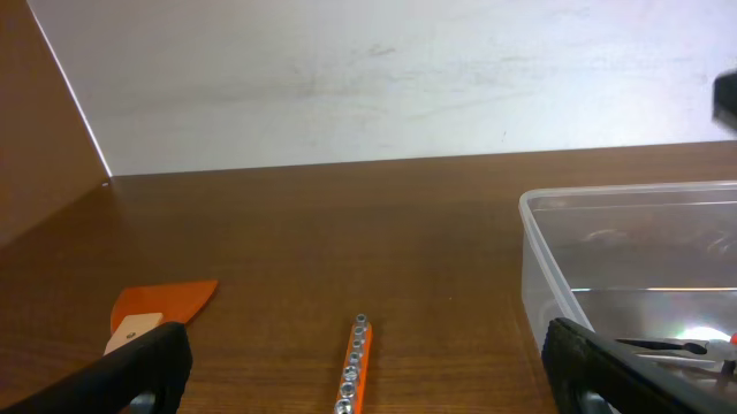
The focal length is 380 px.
Looking at this frame, how far are the fingertips from the container near (542, 270)? -> about 161 millimetres
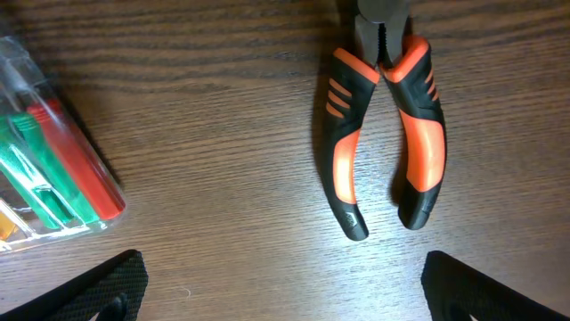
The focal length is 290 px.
Looking at this frame, how far are the fingertips from the case near (44, 169)? -> about 105 millimetres
